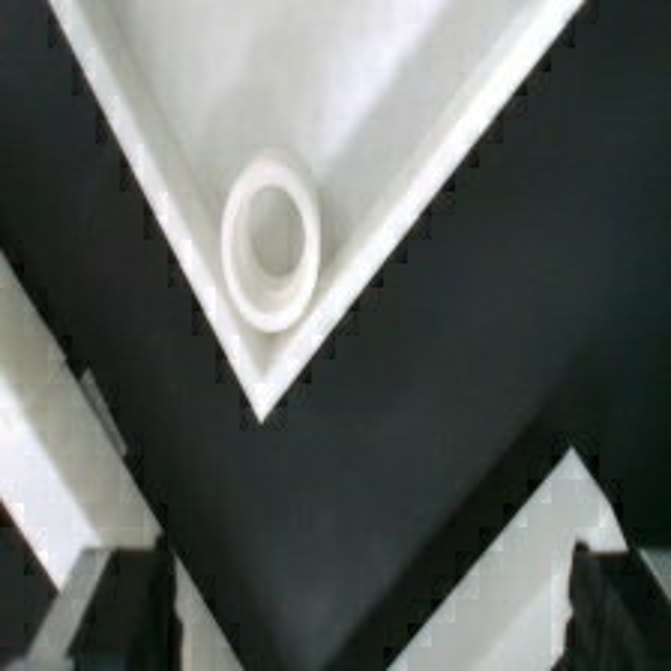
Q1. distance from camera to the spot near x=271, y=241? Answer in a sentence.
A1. That's 183 mm.

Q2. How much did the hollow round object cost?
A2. The photo can't show what it cost, so I can't tell.

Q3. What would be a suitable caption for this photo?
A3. A hollow round piece rests in the corner of a tray-like part above a dark surface.

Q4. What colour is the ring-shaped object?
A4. White

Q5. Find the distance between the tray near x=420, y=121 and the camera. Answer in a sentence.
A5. It's 179 mm away.

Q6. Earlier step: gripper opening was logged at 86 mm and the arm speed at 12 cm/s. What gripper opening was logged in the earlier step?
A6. 86 mm

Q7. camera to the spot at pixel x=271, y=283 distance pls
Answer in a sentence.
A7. I'd estimate 176 mm.

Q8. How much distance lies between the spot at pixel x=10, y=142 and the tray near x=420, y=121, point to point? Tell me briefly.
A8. ~152 mm

